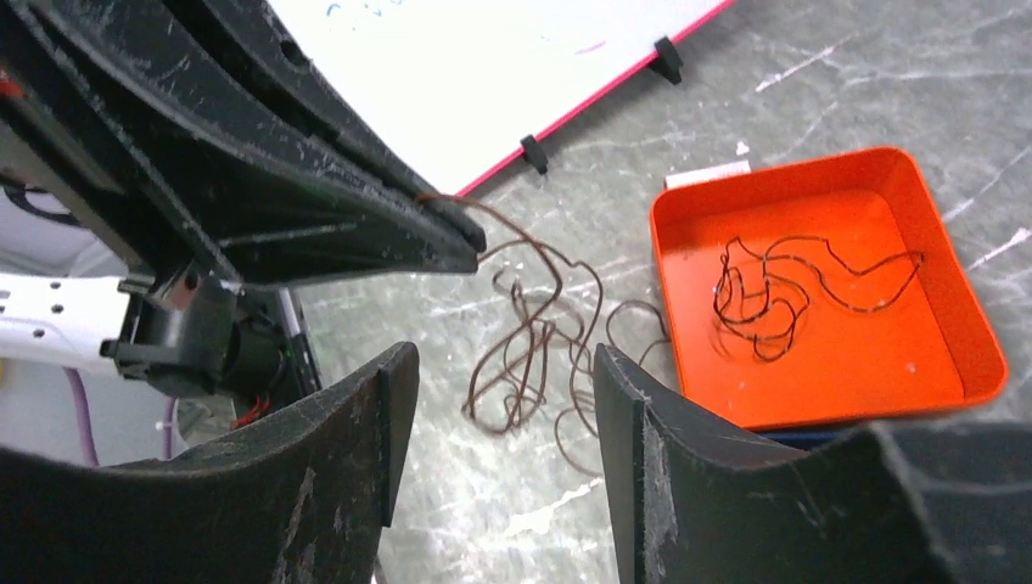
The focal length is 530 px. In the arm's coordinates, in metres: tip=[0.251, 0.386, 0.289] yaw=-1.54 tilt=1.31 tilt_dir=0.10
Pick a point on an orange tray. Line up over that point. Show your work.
Orange tray: at (908, 359)
Spot straight below the gripper: (611, 463)
Error right in the picture ≈ 0.212 m
Error up in the picture ≈ 0.064 m
Picture right, in the arm's axes = (cos(yaw), sin(yaw)) = (cos(-1.54), sin(-1.54)) = (0.031, -1.000)
Picture up, in the arm's axes = (-sin(yaw), cos(yaw)) = (1.000, 0.031)
Move = error right × picture right + error up × picture up = 0.212 × (0.031, -1.000) + 0.064 × (1.000, 0.031) = (0.071, -0.210) m
New position = tip + move = (0.251, 0.386) + (0.071, -0.210) = (0.322, 0.176) m
Distance to move = √(0.071² + (-0.210)²) = 0.222 m
Lined up before the move (within 0.02 m)? 0.222 ≥ 0.02, so no
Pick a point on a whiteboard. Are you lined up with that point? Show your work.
Whiteboard: at (464, 73)
Spot straight below the gripper: (611, 463)
Error right in the picture ≈ -0.103 m
Error up in the picture ≈ 0.332 m
Picture right, in the arm's axes = (cos(yaw), sin(yaw)) = (cos(-1.54), sin(-1.54)) = (0.031, -1.000)
Picture up, in the arm's axes = (-sin(yaw), cos(yaw)) = (1.000, 0.031)
Move = error right × picture right + error up × picture up = -0.103 × (0.031, -1.000) + 0.332 × (1.000, 0.031) = (0.329, 0.113) m
New position = tip + move = (0.251, 0.386) + (0.329, 0.113) = (0.580, 0.499) m
Distance to move = √(0.329² + 0.113²) = 0.348 m
Lined up (within 0.02 m)? 0.348 ≥ 0.02, so no
